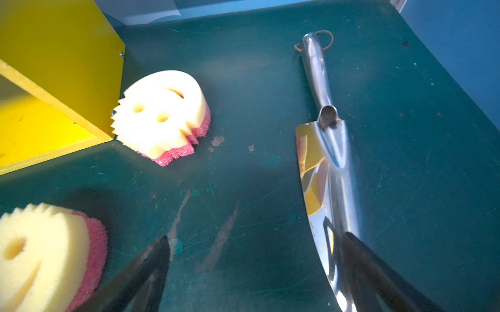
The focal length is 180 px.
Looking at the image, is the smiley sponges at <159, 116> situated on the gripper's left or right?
left
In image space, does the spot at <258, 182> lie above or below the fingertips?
above
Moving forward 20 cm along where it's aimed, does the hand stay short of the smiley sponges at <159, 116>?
no
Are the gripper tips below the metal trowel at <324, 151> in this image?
yes
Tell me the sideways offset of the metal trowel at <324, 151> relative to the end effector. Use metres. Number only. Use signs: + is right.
0.074
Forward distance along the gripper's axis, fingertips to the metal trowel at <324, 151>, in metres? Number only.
0.089
